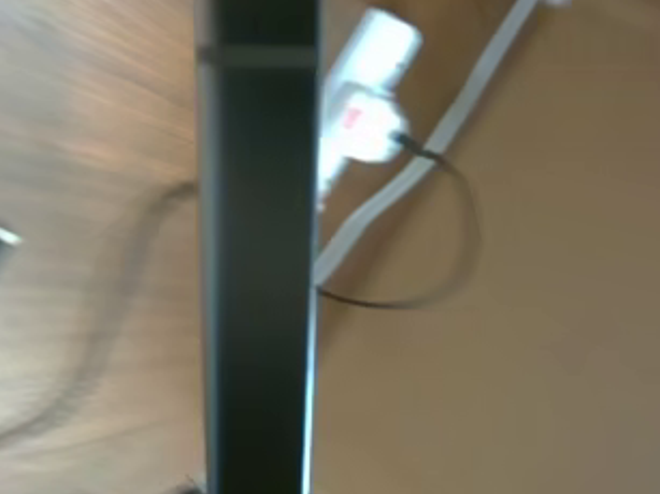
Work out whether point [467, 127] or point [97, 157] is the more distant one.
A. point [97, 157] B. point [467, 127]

B

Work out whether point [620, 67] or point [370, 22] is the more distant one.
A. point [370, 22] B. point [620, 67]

B

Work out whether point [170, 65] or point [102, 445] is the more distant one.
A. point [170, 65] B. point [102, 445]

B

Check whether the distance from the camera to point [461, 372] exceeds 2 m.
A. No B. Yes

A

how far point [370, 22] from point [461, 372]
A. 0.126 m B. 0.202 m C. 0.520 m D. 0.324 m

C

